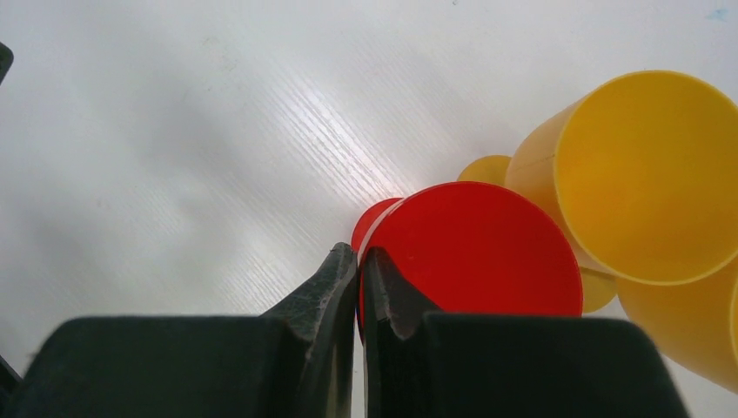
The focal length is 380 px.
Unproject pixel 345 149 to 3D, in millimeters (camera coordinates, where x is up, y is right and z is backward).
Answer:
(46, -17, -301)

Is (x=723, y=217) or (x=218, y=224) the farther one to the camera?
(x=218, y=224)

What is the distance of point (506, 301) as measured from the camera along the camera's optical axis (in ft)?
0.452

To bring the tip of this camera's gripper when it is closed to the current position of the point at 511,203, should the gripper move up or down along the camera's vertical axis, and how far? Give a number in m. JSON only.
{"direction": "up", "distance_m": 0.020}

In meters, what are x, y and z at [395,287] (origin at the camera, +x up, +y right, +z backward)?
(-0.021, 0.008, -0.098)

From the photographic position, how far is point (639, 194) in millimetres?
167

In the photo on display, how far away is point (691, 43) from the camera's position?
12.28 inches

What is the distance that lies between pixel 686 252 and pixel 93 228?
373mm

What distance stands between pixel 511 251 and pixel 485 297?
19 mm

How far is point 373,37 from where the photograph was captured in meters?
0.304

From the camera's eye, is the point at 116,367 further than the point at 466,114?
No

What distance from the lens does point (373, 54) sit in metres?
0.303

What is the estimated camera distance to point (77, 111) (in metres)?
0.295

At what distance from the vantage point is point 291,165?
11.79 inches

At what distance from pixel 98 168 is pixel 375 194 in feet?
0.723

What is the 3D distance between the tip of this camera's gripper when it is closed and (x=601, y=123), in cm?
11.4

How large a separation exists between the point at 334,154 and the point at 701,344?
0.242 m

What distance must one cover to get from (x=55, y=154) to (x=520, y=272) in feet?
1.138

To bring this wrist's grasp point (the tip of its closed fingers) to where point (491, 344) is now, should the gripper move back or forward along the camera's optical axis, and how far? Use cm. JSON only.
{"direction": "back", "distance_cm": 11.7}

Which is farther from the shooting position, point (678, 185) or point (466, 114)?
point (466, 114)

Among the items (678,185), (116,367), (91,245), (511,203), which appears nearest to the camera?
(116,367)

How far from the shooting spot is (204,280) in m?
0.296

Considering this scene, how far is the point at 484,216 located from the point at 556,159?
36 millimetres

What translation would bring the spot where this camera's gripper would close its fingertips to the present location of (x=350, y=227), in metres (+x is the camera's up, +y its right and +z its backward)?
(0.002, -0.010, -0.151)

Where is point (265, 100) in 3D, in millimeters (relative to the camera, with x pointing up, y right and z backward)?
(85, -81, -300)

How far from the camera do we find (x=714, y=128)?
5.79 inches

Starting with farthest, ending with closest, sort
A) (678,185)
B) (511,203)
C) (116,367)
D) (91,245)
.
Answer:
(91,245), (678,185), (511,203), (116,367)
